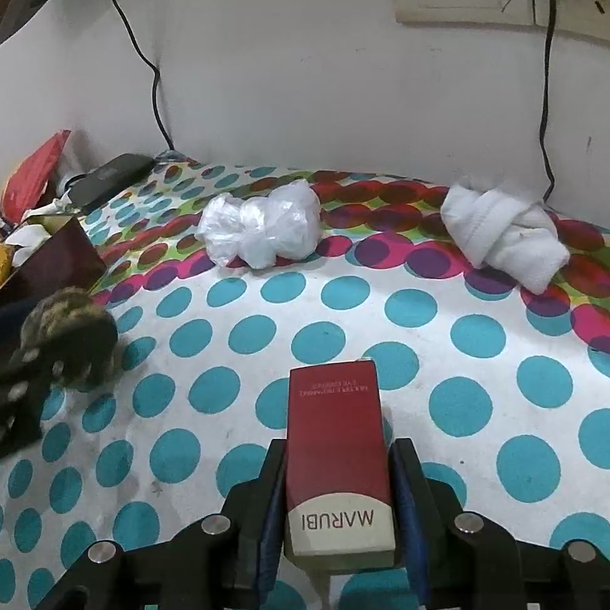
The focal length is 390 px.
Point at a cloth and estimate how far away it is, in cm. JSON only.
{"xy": [505, 232], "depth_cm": 15.5}
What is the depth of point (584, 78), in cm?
13.4
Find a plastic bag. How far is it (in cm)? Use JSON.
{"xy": [255, 229], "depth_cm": 19.0}
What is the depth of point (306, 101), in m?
0.248
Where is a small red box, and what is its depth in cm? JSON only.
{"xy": [339, 506], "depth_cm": 9.1}
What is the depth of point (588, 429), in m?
0.117
